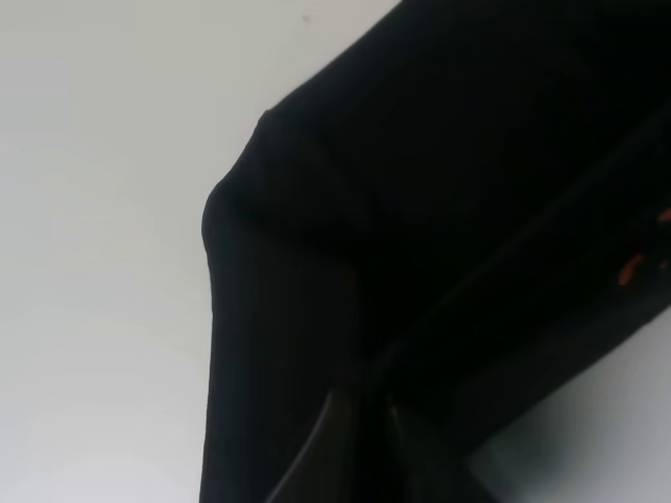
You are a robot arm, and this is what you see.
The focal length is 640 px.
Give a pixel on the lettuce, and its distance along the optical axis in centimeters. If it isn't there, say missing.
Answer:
missing
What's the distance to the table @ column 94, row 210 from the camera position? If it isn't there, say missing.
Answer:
around 30.7 cm
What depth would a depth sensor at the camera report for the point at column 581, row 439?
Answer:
around 25.2 cm
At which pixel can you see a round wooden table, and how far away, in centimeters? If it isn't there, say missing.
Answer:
missing
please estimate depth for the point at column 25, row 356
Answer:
around 30.7 cm
